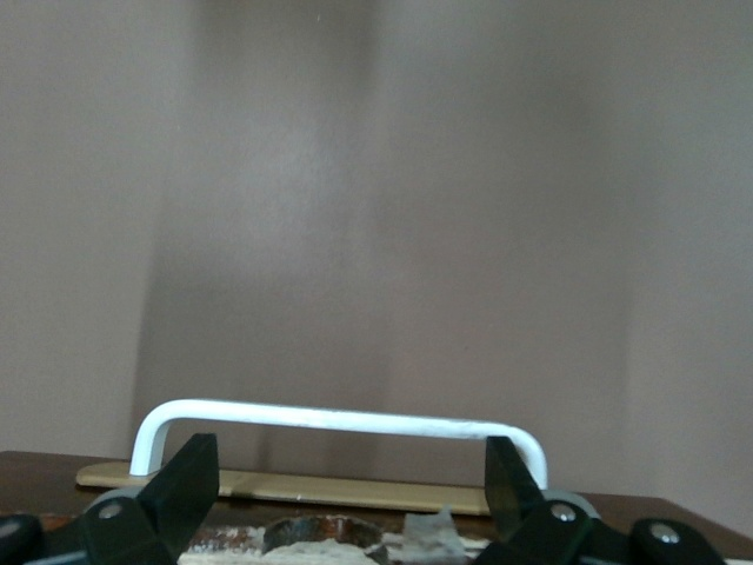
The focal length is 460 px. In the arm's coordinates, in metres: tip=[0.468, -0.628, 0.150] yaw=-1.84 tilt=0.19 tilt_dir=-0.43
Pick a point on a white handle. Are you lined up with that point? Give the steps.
White handle: at (200, 409)
Going straight down, the gripper lands at: (359, 397)
Error right in the picture ~ -0.063 m
Error up in the picture ~ 0.015 m, after correcting for the viewing angle (in raw pixels, the point is below the landing spot)
Picture right, in the arm's axes = (cos(yaw), sin(yaw)) = (cos(-1.84), sin(-1.84)) = (-0.266, -0.964)
Picture up, in the arm's axes = (-sin(yaw), cos(yaw)) = (0.964, -0.266)
Move = error right * picture right + error up * picture up = -0.063 * (-0.266, -0.964) + 0.015 * (0.964, -0.266) = (0.031, 0.057) m
Target = tip + move = (0.468, -0.628) + (0.031, 0.057) = (0.499, -0.571) m
Distance to move = sqrt(0.031**2 + 0.057**2) = 0.065 m
Lined up (within 0.02 m)? 0.065 >= 0.02, so no
